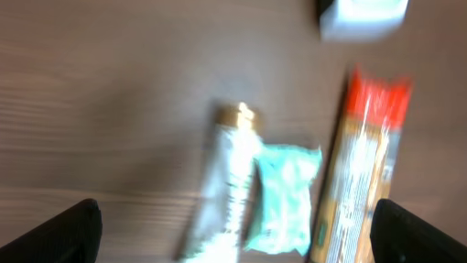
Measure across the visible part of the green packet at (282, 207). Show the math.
True size: about 12.8 cm
Edge pixels: (277, 253), (290, 146)
Size in the image = sqrt((290 - 277)^2 + (253 - 146)^2) = 108 px
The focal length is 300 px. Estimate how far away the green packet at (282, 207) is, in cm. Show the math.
Depth = focal length * true size / size in the image = 300 * 12.8 / 108 = 35.6 cm
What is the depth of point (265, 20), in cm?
37.7
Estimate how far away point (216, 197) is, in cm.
32.9
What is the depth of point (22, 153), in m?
0.317
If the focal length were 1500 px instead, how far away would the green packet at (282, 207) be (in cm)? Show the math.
Depth = focal length * true size / size in the image = 1500 * 12.8 / 108 = 177.8 cm
